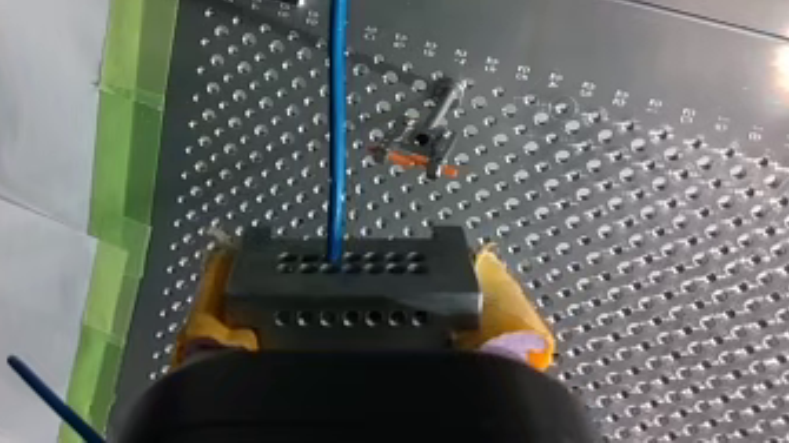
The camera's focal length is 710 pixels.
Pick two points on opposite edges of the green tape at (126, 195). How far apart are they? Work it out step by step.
Physical size ≈ 4.8 cm
Edges: (93, 192), (152, 199)
Size in pixels = √((152 − 93)² + (199 − 192)²) = 59 px
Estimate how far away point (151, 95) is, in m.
0.511
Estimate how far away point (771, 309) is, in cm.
45.1
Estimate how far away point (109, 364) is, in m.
0.595
